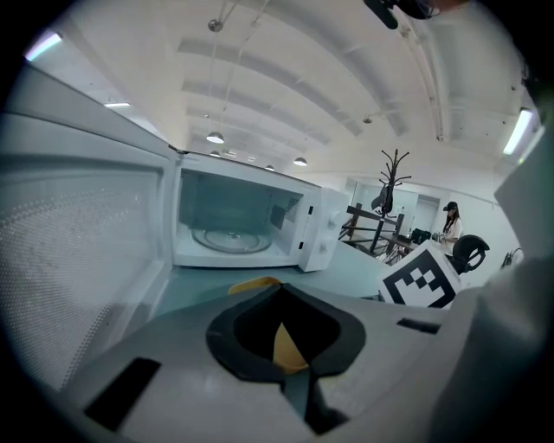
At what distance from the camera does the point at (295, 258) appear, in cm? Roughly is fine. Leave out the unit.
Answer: 37
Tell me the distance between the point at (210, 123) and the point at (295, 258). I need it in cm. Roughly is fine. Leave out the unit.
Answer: 595
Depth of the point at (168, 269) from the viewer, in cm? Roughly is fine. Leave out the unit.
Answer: 21
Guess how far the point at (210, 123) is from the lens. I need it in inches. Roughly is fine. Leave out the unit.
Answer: 160
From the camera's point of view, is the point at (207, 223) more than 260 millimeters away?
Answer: Yes
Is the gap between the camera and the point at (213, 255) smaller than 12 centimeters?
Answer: No
